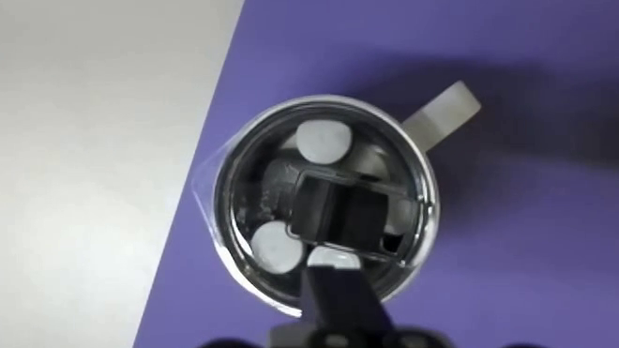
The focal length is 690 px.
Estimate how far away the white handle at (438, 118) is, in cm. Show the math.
True span ≈ 3.0 cm
Opposite edges: (411, 139), (471, 94)
Apparent span = √((471 - 411)² + (139 - 94)²) = 75 px
Distance = focal length · true span / apparent span = 690 · 3.0 / 75 = 27.6 cm
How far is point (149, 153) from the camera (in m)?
0.38
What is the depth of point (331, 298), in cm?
14.9
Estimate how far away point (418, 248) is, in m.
0.26
